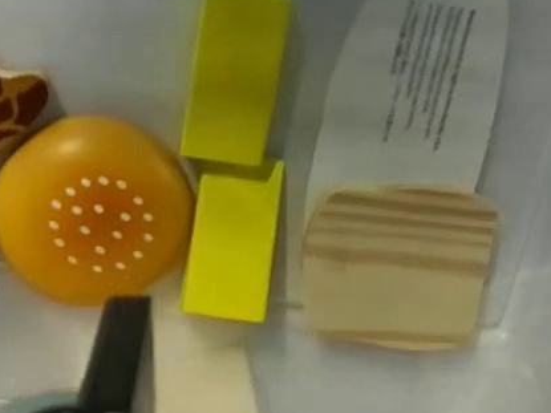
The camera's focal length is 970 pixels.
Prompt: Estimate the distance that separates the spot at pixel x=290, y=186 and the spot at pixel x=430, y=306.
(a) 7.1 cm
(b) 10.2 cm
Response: a

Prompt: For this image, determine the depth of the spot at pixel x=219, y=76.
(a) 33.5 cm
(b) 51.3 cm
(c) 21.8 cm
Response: a

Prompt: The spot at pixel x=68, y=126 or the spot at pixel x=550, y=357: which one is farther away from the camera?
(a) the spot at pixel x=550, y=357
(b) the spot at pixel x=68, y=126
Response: a

